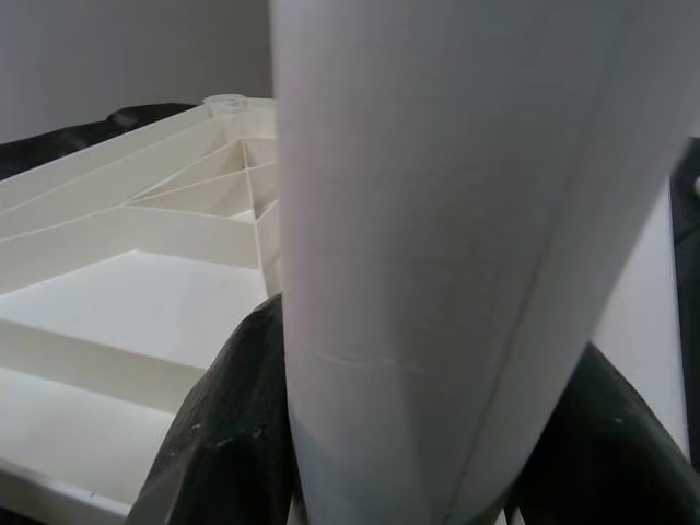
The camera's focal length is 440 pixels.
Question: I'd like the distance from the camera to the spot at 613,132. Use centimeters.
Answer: 4.4 centimeters or so.

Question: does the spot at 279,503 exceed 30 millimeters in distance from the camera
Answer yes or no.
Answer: Yes.

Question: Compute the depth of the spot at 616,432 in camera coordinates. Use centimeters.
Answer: 5.8 centimeters.

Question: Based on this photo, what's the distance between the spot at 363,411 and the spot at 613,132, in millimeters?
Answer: roughly 41 millimeters

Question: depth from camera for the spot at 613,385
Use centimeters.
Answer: I'd estimate 6.2 centimeters.

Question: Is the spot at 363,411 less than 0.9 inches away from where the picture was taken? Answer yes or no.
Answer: No.

